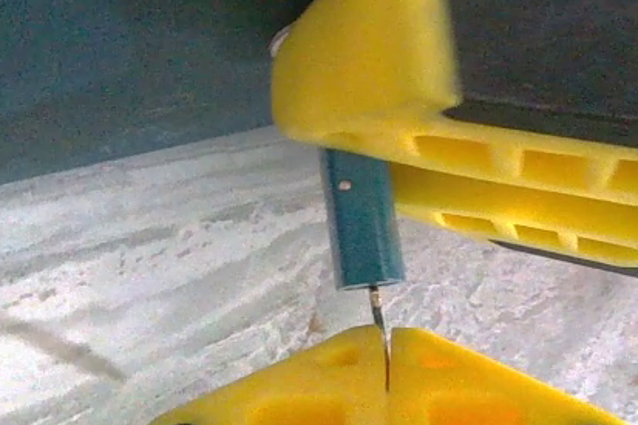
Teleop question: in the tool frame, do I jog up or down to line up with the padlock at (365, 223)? up
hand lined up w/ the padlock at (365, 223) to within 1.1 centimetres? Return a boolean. false
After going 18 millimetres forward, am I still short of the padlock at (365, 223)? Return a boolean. false
